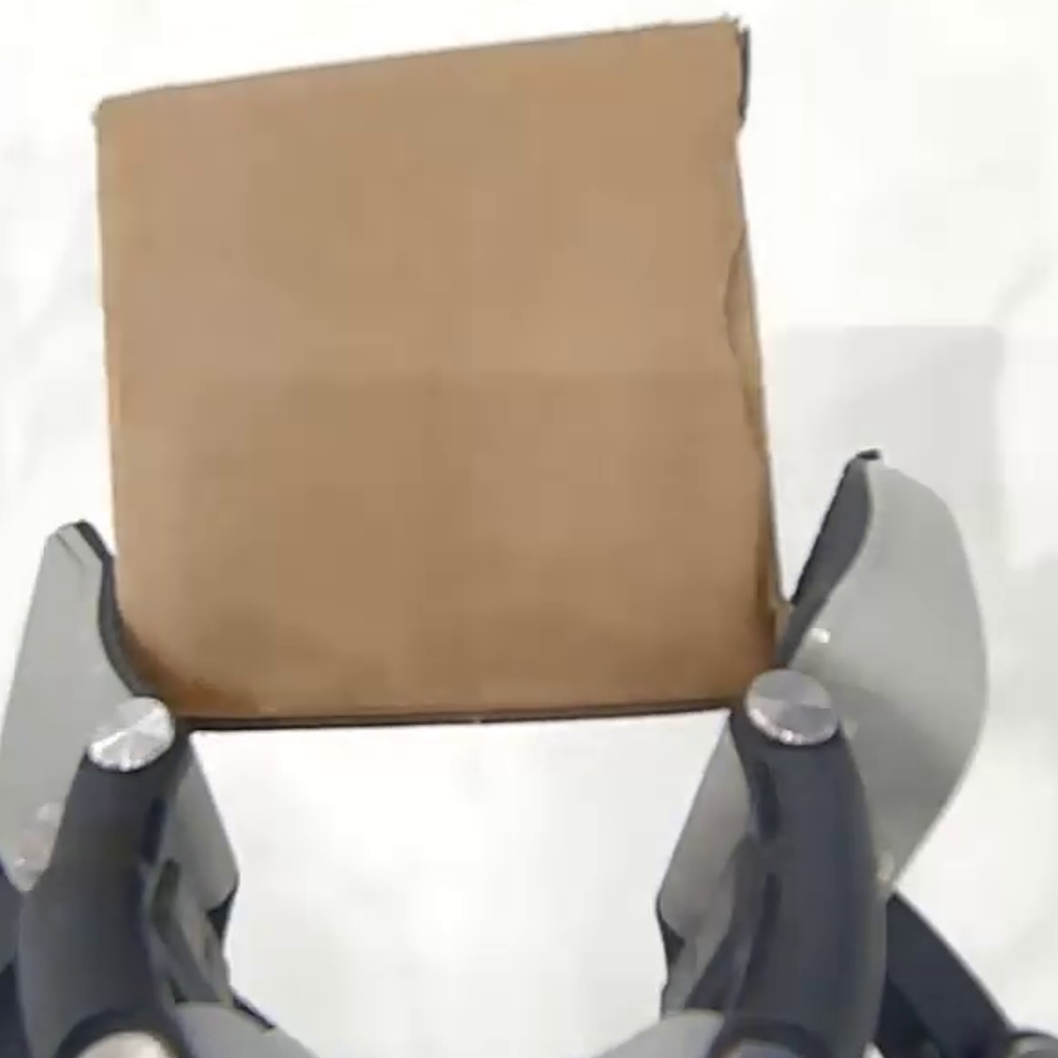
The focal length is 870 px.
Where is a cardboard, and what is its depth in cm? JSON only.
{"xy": [441, 450], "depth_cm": 10.3}
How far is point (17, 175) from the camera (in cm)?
51.2
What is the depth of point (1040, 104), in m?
0.20
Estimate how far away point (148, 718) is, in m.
0.09
